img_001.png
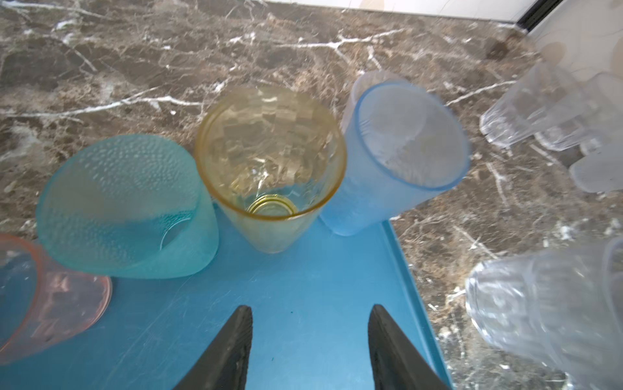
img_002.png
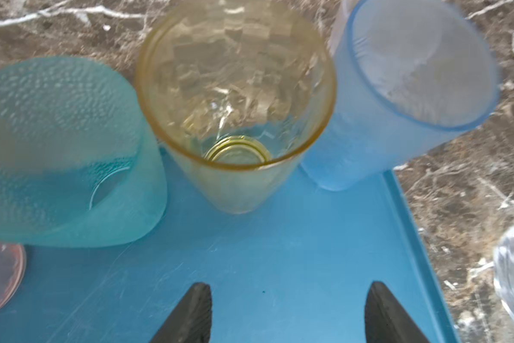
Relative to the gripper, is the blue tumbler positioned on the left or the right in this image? left
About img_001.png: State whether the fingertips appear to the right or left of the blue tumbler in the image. right
